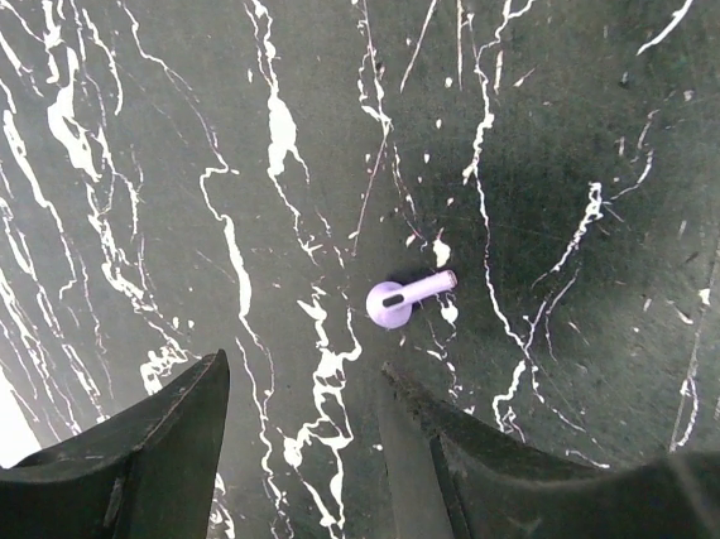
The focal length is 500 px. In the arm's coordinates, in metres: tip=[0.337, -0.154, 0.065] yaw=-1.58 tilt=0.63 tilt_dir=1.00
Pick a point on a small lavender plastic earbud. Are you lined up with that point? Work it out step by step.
Small lavender plastic earbud: pixel (406, 298)
Going straight down, the gripper lands at: (371, 296)
Gap right in the image ~ 0.016 m
Gap up in the image ~ 0.007 m
Image right, in the arm's axes = (cos(yaw), sin(yaw)) = (cos(-1.58), sin(-1.58)) = (-0.009, -1.000)
Image up, in the arm's axes = (-sin(yaw), cos(yaw)) = (1.000, -0.009)
Move = gap right * image right + gap up * image up = 0.016 * (-0.009, -1.000) + 0.007 * (1.000, -0.009) = (0.007, -0.016) m
Target = tip + move = (0.337, -0.154) + (0.007, -0.016) = (0.344, -0.170) m
Distance to move = sqrt(0.007**2 + (-0.016)**2) = 0.017 m
Lined up (within 0.02 m)? 0.017 < 0.02, so yes
